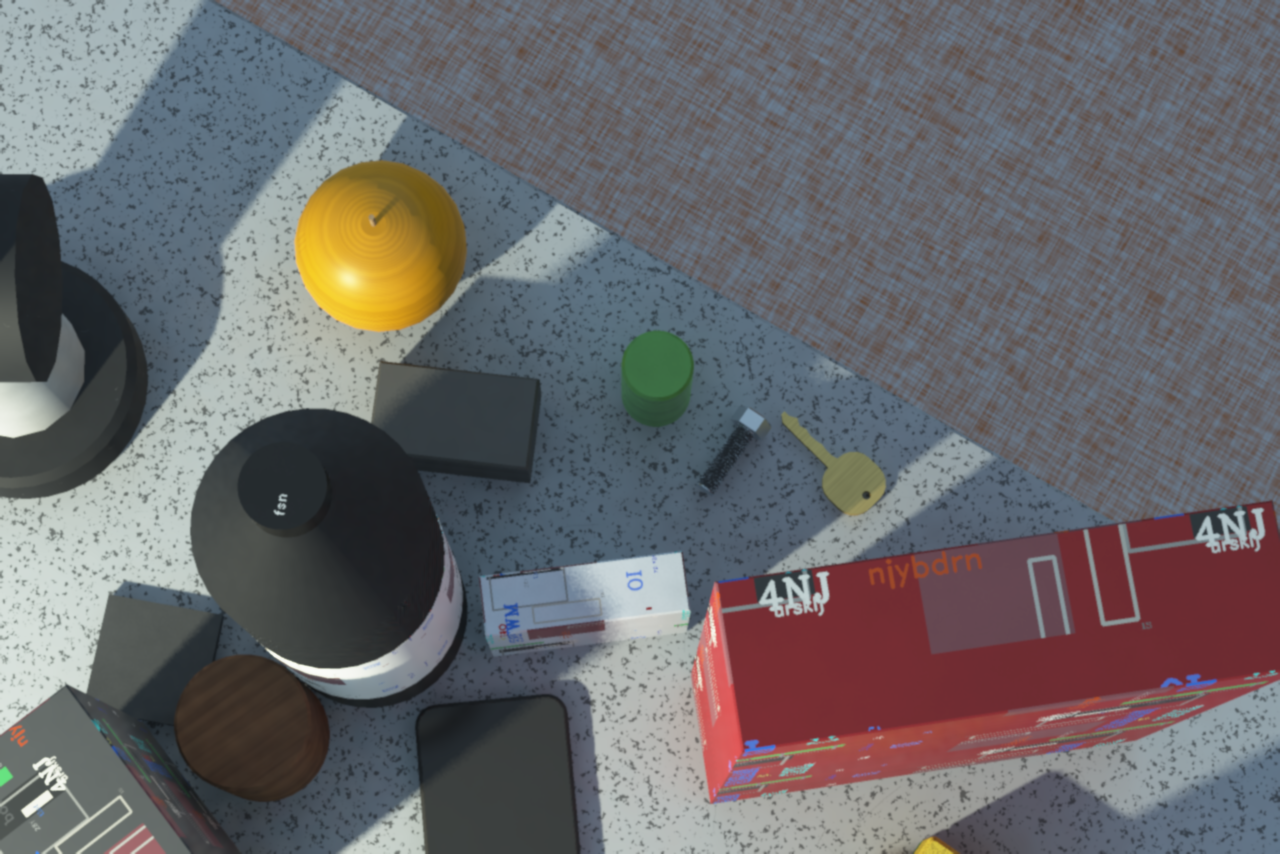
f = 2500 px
(1) If I'm looking through this camera, how far away is the tile near (x=150, y=656)?
Solution: 113.2 centimetres
(2) depth check: the box near (x=984, y=650) beyond the block near (x=460, y=419)? Return a boolean.
Solution: False
(3) Looking at this photo, what's the depth of the spot at pixel (x=736, y=643)?
Solution: 85.1 centimetres
(4) Quick one: how much further out is the spot at pixel (x=1129, y=33) than the spot at pixel (x=602, y=625)?
Solution: 95.5 centimetres
